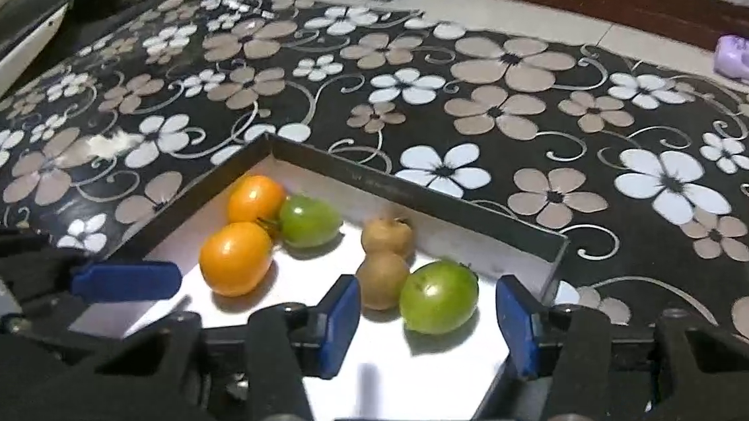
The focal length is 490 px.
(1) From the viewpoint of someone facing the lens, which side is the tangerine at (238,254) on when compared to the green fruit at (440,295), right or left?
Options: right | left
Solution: right
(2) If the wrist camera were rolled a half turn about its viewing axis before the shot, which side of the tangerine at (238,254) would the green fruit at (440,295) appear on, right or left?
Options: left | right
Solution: left
